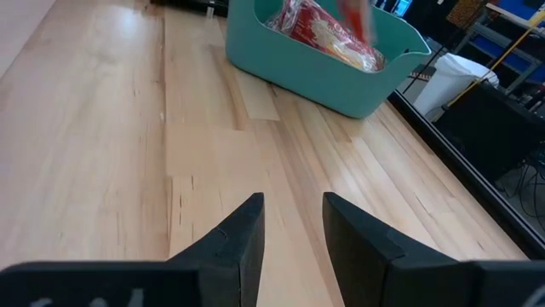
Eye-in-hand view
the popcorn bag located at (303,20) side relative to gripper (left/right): right
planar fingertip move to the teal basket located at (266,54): 1 in left; 2 in up
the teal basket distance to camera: 14 in
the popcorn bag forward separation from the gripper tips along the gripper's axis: 11 in
